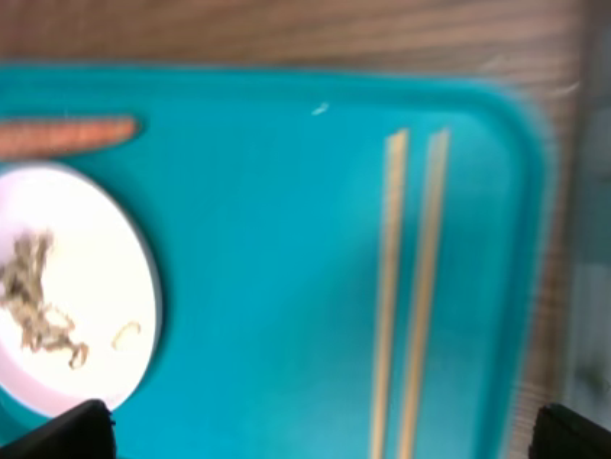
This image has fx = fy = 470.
Distance of the tray at (245, 178) from the gripper fingertips?
Answer: 0.229 metres
Camera view: the white plate at (36, 197) left or right of the gripper?
Answer: left
From the tips of the fingers, how far forward along the approach axis is the white plate at (36, 197)?
Answer: 0.256 metres
